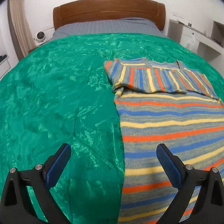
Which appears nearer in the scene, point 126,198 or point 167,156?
point 167,156

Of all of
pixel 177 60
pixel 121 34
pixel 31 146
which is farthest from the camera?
pixel 121 34

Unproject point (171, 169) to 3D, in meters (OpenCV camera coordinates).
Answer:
(0.048, 0.047, 0.066)

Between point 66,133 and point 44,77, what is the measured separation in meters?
0.246

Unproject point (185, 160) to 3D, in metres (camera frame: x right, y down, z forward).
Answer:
(0.120, 0.078, 0.128)

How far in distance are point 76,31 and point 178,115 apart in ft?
4.439

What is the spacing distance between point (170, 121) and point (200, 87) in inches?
9.23

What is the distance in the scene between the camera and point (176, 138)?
0.153 metres

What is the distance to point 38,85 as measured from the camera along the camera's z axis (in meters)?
0.266

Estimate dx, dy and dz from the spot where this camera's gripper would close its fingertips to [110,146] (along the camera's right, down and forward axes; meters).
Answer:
(-0.004, 0.014, 0.023)

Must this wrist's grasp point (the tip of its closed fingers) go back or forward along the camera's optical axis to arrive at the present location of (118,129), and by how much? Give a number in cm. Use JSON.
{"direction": "forward", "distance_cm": 4.1}

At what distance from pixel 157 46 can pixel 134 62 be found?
1.127ft

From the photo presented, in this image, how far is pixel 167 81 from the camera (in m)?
0.257

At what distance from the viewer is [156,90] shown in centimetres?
22.8

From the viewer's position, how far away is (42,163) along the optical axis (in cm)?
13.1

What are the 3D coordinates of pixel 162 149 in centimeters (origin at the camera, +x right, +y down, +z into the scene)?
(4.9, 3.6, 9.0)

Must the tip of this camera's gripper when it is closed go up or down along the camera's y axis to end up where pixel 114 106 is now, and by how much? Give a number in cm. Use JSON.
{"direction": "up", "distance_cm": 4.9}

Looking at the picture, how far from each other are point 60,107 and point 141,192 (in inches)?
8.33

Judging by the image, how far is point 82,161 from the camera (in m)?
0.140

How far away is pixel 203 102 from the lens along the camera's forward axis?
21.1 centimetres

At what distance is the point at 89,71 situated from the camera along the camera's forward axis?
0.294 m

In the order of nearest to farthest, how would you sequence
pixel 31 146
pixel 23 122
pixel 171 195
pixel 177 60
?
pixel 171 195
pixel 31 146
pixel 23 122
pixel 177 60

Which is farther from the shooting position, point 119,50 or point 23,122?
point 119,50

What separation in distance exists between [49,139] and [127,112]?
14.9 centimetres

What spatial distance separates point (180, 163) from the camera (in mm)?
65

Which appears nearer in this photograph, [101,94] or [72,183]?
[72,183]

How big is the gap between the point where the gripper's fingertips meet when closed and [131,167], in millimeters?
46
